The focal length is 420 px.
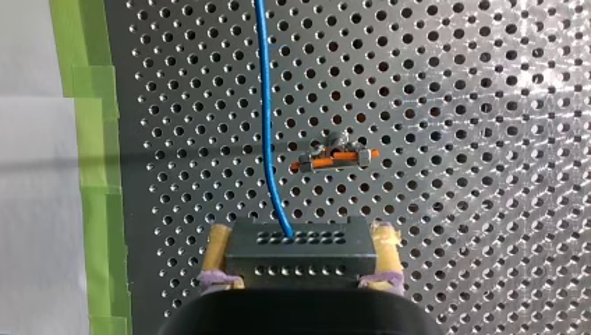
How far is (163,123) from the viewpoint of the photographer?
14.14 inches

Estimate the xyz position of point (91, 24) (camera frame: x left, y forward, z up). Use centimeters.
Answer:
(17.3, 35.4, 13.0)

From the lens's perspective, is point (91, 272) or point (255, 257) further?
point (91, 272)

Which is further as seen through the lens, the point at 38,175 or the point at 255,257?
the point at 38,175

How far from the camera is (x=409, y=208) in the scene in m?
0.350

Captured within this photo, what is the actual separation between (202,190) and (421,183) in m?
0.184

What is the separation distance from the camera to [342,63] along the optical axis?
336 millimetres

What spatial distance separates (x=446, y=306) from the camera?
352 mm

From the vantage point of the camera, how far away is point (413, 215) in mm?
345

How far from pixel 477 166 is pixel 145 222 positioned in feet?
0.932

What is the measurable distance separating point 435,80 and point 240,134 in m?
0.163

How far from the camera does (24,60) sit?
0.365 m

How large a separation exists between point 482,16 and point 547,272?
20.9 cm

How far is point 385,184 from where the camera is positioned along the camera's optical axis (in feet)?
1.168

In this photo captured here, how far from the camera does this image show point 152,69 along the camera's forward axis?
13.91 inches

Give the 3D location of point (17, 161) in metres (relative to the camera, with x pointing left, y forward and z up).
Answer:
(0.252, 0.380, 0.016)

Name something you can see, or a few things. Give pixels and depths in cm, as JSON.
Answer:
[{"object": "perforated table", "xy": [488, 84], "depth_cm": 32.7}, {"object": "connector", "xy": [300, 256], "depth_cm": 10.2}]
